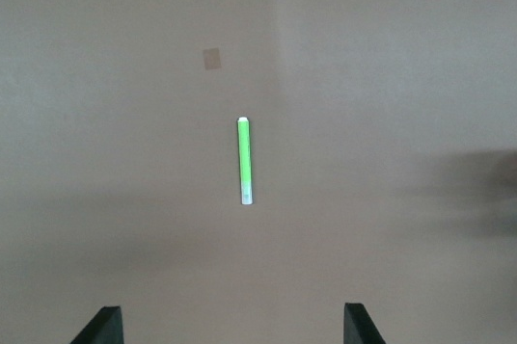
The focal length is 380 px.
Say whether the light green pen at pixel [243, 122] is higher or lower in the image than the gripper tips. In the image, the light green pen at pixel [243, 122] appears higher than the gripper tips.
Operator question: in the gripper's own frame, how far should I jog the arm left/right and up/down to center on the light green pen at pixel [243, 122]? It's 1.3 centimetres to the left and 9.7 centimetres up.
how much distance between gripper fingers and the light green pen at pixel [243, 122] That's about 41.7 centimetres.
